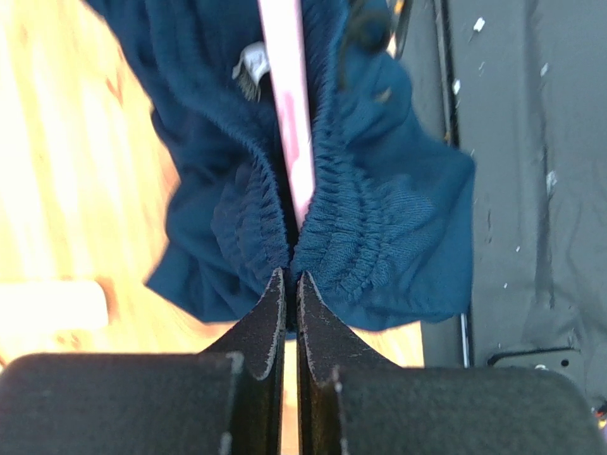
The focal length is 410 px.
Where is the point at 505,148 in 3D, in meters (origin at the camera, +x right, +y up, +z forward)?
(0.146, 0.058, 0.300)

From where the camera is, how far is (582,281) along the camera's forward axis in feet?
1.017

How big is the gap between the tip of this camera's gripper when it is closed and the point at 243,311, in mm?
140

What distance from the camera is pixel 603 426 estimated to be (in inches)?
12.67

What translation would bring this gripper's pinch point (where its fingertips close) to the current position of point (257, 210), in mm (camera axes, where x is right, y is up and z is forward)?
(-14, 27, 11)

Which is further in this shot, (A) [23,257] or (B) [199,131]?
(A) [23,257]

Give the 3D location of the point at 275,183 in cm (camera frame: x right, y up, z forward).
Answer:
(-1.0, 1.6, 15.3)

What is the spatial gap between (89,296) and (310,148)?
0.225 metres

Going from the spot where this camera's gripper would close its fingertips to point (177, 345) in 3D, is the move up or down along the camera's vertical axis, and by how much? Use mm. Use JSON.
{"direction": "down", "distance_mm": 72}

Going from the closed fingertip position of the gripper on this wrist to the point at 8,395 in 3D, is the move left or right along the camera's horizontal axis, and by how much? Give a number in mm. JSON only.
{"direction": "left", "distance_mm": 19}

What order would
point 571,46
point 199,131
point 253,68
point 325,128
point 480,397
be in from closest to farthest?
point 480,397 < point 325,128 < point 253,68 < point 199,131 < point 571,46

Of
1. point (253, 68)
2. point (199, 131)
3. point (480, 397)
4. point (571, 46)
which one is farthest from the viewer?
point (571, 46)

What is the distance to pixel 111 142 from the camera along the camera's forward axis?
11.65 inches

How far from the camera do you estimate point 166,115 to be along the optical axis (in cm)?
26.5

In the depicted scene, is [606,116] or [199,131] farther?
[606,116]

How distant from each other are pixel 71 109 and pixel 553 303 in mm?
386

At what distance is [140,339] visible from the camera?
314mm

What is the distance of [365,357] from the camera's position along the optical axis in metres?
0.079

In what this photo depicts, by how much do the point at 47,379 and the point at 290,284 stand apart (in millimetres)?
104

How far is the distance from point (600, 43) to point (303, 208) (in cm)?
27.9

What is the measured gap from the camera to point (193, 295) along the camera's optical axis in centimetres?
29.7

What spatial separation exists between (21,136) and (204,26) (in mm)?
166

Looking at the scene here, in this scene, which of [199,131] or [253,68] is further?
[199,131]

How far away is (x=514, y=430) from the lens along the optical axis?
3.1cm

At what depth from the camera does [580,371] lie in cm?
31.5

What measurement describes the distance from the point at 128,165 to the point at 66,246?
79mm

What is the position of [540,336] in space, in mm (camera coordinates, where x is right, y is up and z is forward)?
(182, -84, 316)
